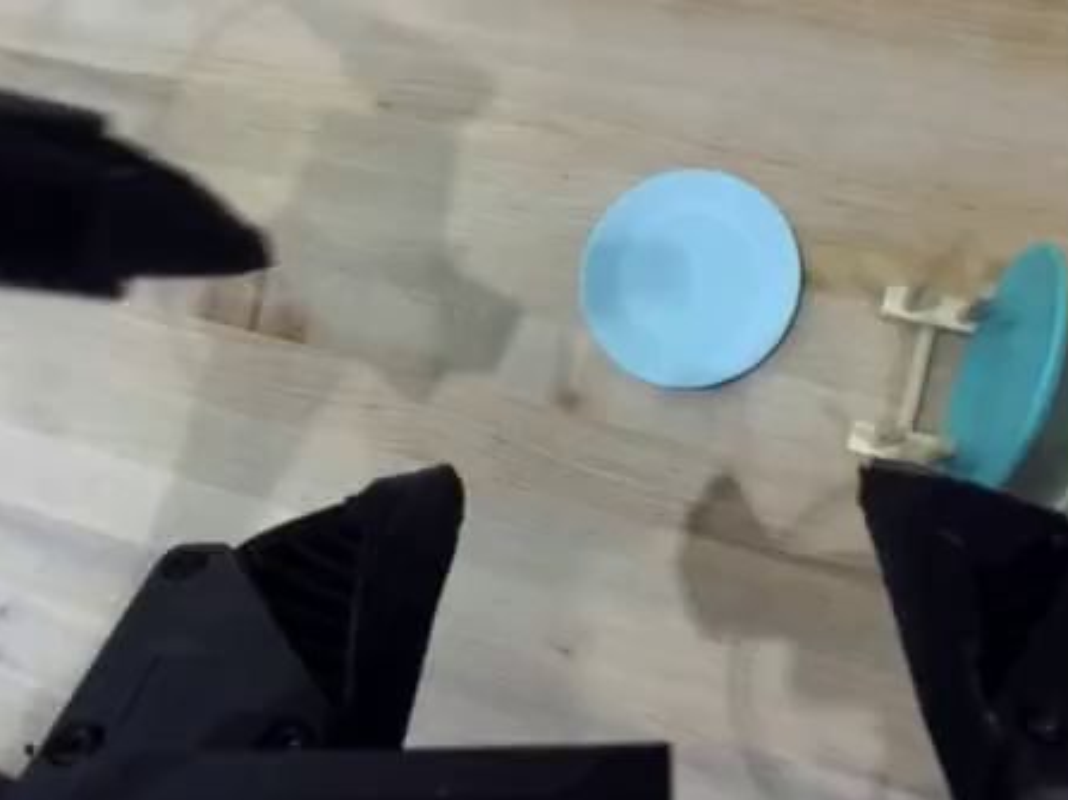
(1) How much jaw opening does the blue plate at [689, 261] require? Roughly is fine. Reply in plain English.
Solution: It's about 11cm across.
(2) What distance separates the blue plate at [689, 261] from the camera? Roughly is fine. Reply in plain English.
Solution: 45cm from the camera.
